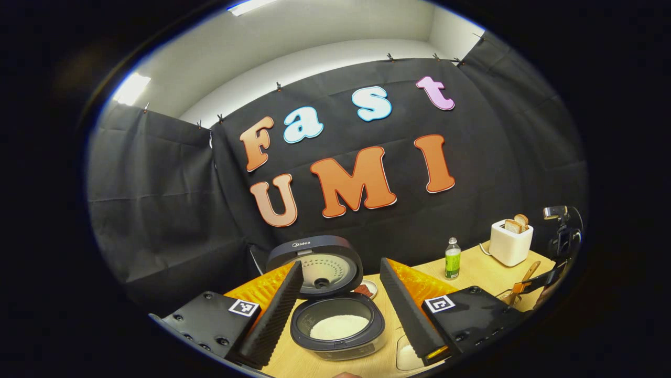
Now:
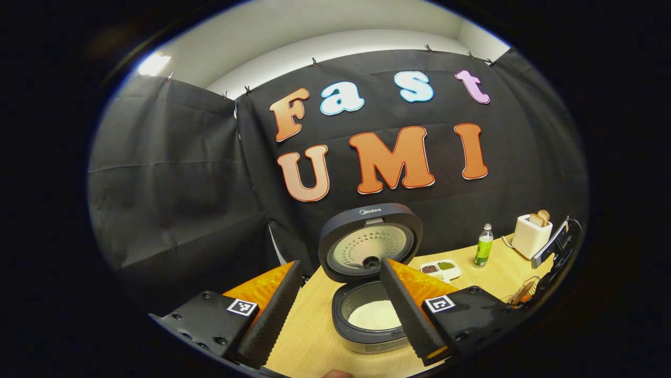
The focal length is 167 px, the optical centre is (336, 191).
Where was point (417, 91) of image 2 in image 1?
[375, 108]
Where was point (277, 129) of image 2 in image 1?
[247, 160]
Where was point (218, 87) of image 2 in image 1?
[194, 115]
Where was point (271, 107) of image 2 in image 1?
[241, 137]
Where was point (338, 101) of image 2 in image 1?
[299, 128]
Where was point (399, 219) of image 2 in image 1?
[329, 250]
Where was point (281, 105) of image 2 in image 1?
[249, 135]
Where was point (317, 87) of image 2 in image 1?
[280, 115]
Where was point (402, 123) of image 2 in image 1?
[360, 145]
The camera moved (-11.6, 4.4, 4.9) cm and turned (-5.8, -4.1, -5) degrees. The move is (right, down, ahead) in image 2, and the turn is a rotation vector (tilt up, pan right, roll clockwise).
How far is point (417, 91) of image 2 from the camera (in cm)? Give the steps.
Same point in image 1: (375, 108)
Lens distortion: too large to triangulate
Depth ≈ 61.7 cm
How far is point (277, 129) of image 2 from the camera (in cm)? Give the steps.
Same point in image 1: (247, 160)
Lens distortion: too large to triangulate
Depth ≈ 90.6 cm
